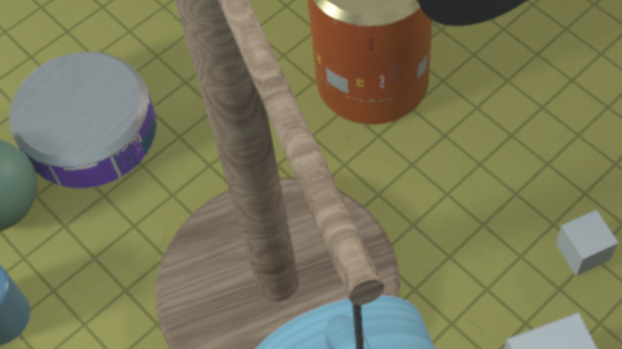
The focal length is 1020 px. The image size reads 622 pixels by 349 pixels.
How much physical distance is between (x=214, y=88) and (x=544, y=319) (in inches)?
10.83

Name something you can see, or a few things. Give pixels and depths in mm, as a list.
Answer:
- block [586,242]: 576 mm
- can [83,119]: 628 mm

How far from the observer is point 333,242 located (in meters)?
0.22

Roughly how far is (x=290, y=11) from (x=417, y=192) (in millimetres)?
166

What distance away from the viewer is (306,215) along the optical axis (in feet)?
2.00

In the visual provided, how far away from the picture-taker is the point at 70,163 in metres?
0.62

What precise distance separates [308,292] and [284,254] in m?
0.05

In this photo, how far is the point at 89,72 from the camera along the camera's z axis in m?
0.65

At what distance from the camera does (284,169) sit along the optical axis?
641 mm

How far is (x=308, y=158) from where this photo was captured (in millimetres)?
237

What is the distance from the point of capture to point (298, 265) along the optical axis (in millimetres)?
593

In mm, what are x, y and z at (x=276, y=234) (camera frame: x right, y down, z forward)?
(-17, 30, 514)

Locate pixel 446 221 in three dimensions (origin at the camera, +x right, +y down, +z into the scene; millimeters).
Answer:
(82, 28, 616)

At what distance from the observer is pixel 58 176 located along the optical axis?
62.9 centimetres
